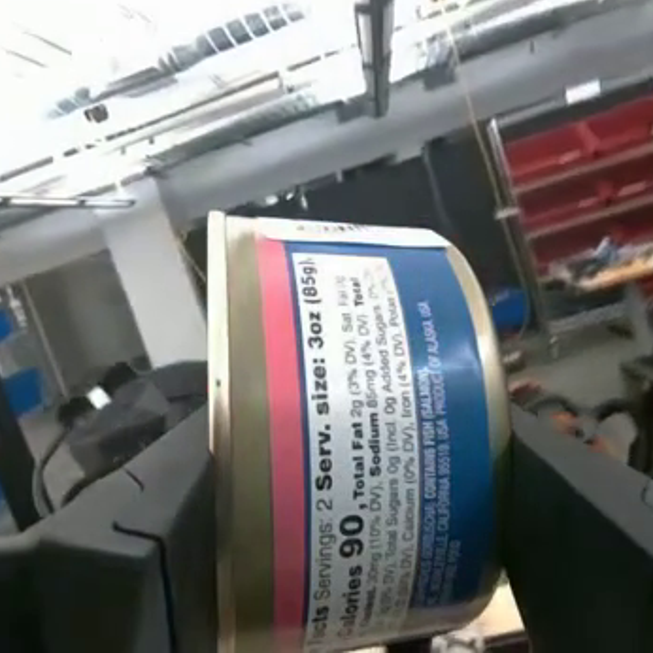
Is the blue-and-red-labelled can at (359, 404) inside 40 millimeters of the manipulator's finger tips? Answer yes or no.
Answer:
yes
